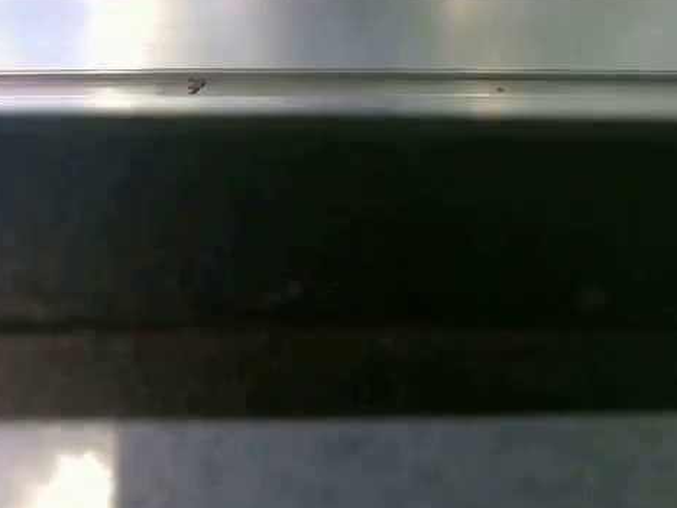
What depth would a depth sensor at the camera report for the spot at pixel (119, 62) (cm)? Roughly is fine. -> 20
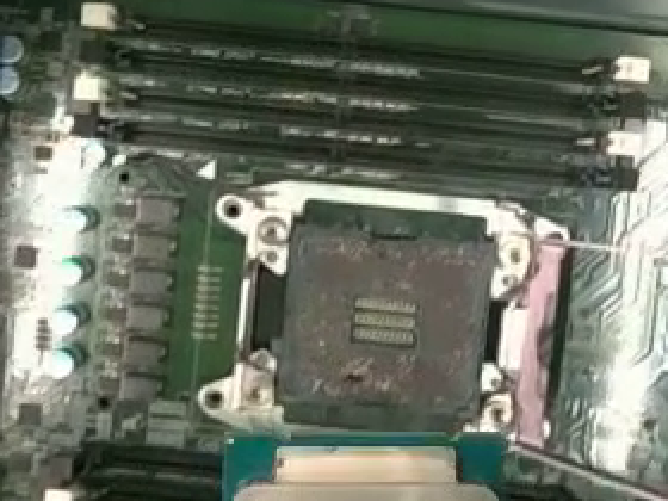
What depth would a depth sensor at the camera report for the spot at pixel (619, 306) (cm)? Roughly is fine. -> 28
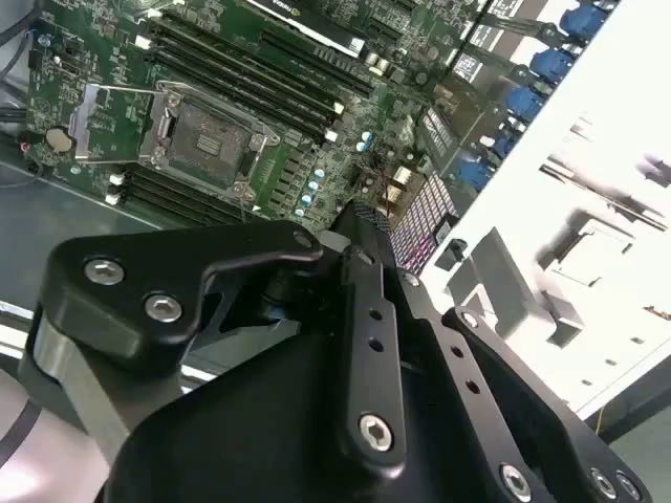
What depth would a depth sensor at the camera report for the spot at pixel (329, 289) (cm)? Roughly is fine. -> 11
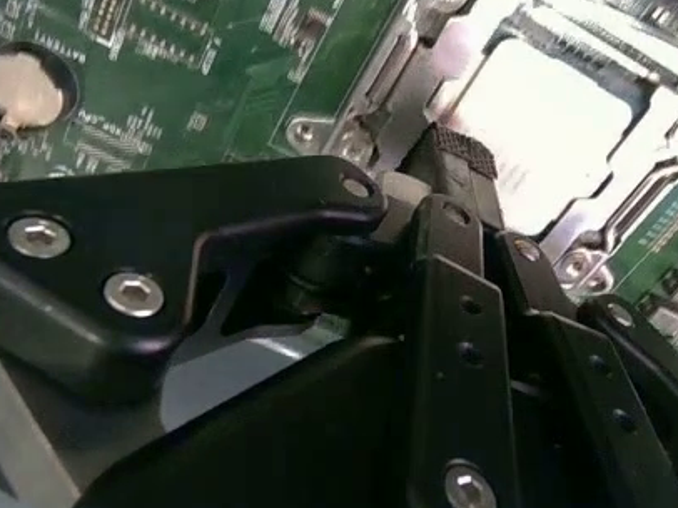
What depth would a depth sensor at the camera report for the spot at pixel (319, 15) (cm)? Roughly is fine. -> 16
